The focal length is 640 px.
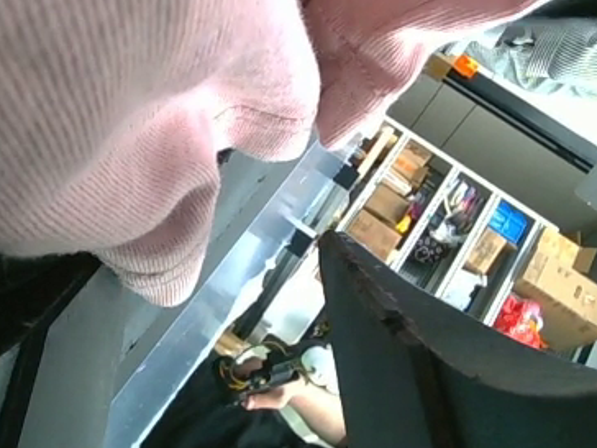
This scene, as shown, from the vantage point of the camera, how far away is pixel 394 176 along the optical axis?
14.967 feet

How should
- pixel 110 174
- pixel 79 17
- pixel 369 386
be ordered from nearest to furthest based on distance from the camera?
pixel 79 17, pixel 110 174, pixel 369 386

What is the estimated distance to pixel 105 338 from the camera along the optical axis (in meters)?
0.125

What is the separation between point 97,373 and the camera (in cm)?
11.7

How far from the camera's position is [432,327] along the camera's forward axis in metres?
0.094

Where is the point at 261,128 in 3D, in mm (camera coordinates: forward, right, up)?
(113, -7, 17)

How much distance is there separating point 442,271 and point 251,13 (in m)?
4.393

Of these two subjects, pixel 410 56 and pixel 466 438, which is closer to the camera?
pixel 466 438

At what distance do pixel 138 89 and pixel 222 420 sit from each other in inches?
45.08

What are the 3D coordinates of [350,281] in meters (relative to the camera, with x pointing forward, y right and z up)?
(0.121, 0.009, -0.010)

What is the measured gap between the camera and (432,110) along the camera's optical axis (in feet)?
16.099

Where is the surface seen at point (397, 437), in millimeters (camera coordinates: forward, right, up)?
(89, 13, -28)

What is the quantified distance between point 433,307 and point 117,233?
0.050 m

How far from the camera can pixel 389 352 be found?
9.3 cm

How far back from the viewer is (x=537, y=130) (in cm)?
473.5

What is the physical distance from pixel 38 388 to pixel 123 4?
53 mm

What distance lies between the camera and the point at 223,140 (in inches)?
4.46

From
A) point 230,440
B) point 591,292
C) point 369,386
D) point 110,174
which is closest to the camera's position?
point 110,174

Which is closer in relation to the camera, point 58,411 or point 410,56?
point 58,411

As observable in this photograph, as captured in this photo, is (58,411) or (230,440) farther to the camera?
(230,440)

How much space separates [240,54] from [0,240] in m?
0.035

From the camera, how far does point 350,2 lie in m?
0.117

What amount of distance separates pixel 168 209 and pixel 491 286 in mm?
4455
